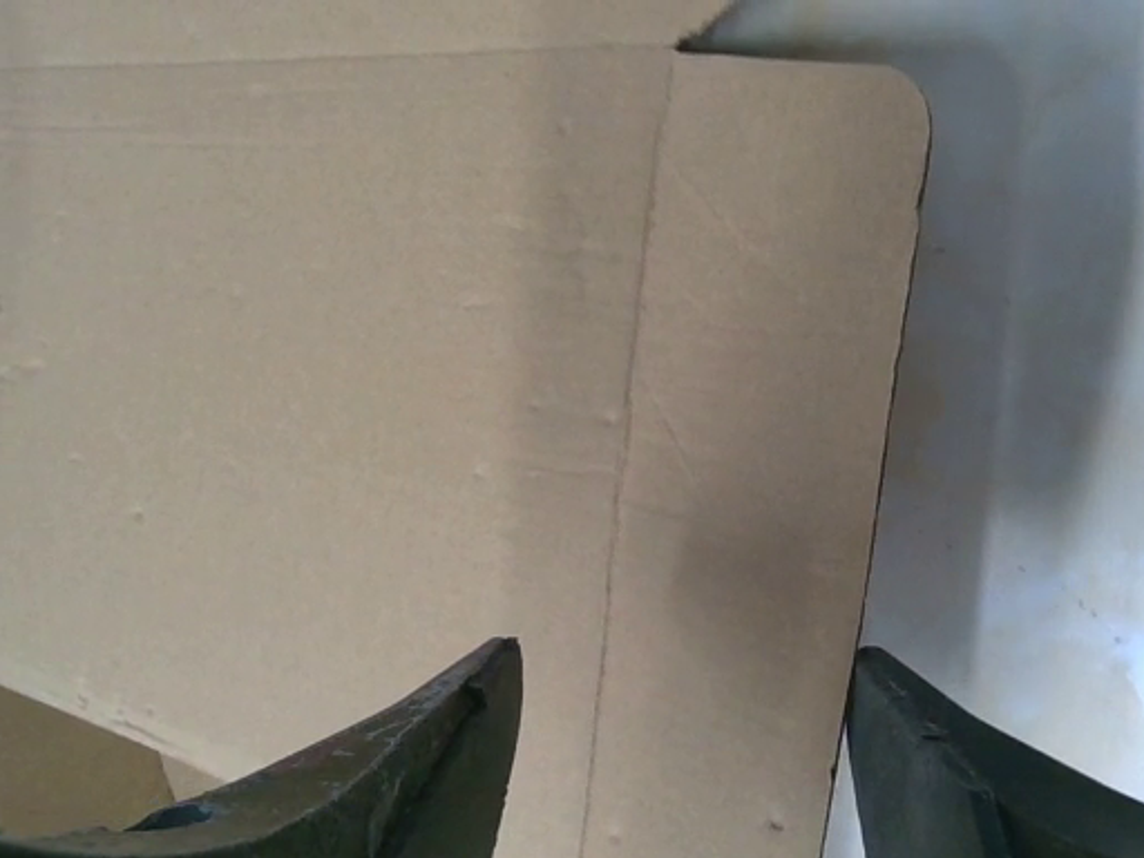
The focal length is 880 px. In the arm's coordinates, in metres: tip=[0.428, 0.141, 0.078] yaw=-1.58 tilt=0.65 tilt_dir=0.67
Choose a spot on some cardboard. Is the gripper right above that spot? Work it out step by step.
Cardboard: at (423, 329)
Where the gripper would land: (712, 621)
Error right in the image ≈ -0.074 m
Error up in the image ≈ 0.046 m
Image right, in the arm's axes = (cos(yaw), sin(yaw)) = (cos(-1.58), sin(-1.58)) = (-0.009, -1.000)
Image up, in the arm's axes = (-sin(yaw), cos(yaw)) = (1.000, -0.009)
Move = error right · image right + error up · image up = -0.074 · (-0.009, -1.000) + 0.046 · (1.000, -0.009) = (0.047, 0.074) m
New position = tip + move = (0.428, 0.141) + (0.047, 0.074) = (0.475, 0.215) m
Distance to move = √(0.047² + 0.074²) = 0.088 m
Lined up (within 0.02 m)? 0.088 ≥ 0.02, so no
